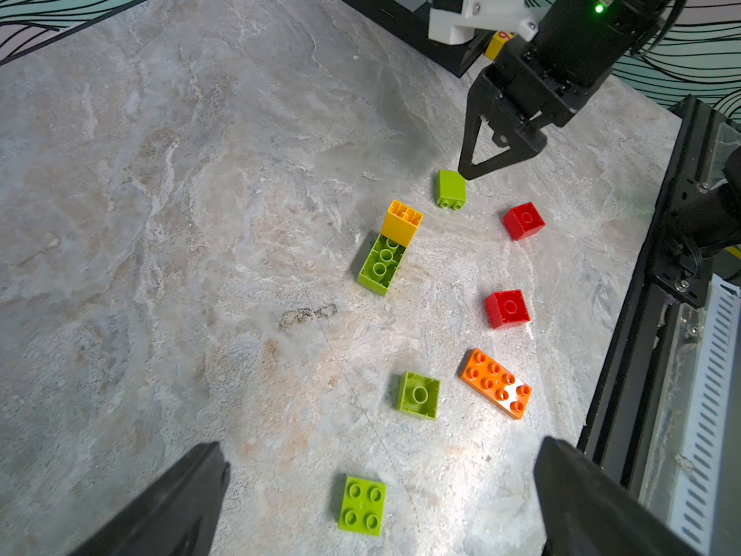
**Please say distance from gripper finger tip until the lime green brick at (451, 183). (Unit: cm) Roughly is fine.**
34 cm

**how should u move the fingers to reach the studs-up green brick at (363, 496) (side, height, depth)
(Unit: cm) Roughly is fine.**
1 cm to the left / 18 cm down / 9 cm forward

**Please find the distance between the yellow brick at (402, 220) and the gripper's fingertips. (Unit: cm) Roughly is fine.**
23 cm

